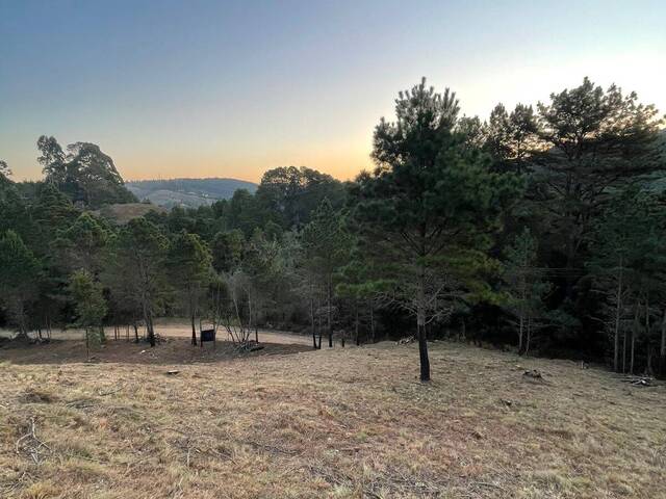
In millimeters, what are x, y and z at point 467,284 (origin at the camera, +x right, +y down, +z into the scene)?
(4101, 1061, 10914)

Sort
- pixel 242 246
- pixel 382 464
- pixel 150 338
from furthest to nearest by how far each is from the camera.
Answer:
pixel 242 246 > pixel 150 338 > pixel 382 464

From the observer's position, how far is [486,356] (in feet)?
58.4

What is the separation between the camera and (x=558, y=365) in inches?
680

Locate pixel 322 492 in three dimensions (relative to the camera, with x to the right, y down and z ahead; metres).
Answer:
(-0.14, 3.16, 4.66)

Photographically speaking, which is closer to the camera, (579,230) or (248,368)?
(248,368)

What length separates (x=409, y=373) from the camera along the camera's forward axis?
41.8 feet

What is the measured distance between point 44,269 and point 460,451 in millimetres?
38612

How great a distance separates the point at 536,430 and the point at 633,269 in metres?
12.7

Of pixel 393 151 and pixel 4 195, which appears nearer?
pixel 393 151

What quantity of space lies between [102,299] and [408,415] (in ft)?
71.7

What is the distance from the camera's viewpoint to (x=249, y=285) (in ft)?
83.3

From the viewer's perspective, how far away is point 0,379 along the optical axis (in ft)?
25.2

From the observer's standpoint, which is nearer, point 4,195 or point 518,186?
point 518,186

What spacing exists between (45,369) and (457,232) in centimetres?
1225

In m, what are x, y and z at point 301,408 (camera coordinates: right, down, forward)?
(-0.70, 3.50, 7.90)

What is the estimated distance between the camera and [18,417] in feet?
17.6

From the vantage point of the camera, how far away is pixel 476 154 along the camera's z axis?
10125mm

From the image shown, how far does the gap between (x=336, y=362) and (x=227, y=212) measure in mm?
55310

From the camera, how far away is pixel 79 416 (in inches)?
229

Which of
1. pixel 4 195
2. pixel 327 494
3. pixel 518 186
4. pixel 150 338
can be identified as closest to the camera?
pixel 327 494

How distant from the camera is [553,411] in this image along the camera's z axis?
949cm

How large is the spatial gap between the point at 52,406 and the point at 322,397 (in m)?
5.44
